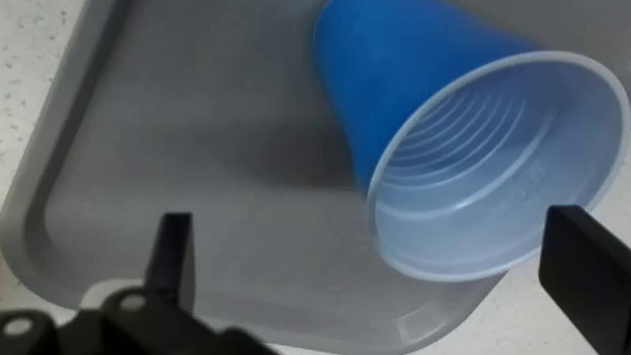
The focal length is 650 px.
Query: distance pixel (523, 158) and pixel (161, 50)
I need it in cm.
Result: 15.9 cm.
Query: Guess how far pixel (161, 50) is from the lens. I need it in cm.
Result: 28.3 cm.
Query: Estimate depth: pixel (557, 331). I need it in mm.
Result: 534 mm.
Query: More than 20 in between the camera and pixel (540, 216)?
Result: No.
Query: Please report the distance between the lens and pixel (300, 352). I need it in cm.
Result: 44.5 cm.
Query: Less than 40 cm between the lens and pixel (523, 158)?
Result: Yes.
